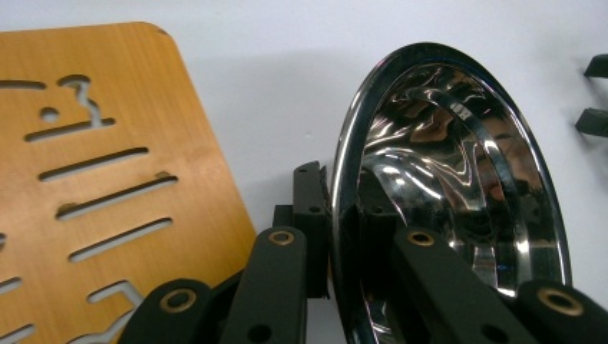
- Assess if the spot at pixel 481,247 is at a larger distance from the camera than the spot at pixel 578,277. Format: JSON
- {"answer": false}
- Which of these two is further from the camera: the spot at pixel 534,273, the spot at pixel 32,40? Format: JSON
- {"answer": "spot at pixel 534,273"}
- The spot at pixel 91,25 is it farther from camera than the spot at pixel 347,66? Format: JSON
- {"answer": false}
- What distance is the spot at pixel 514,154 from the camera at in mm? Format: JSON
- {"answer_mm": 161}
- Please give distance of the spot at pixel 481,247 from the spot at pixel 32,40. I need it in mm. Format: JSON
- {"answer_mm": 220}
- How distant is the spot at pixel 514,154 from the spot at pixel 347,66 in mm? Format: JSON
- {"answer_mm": 103}
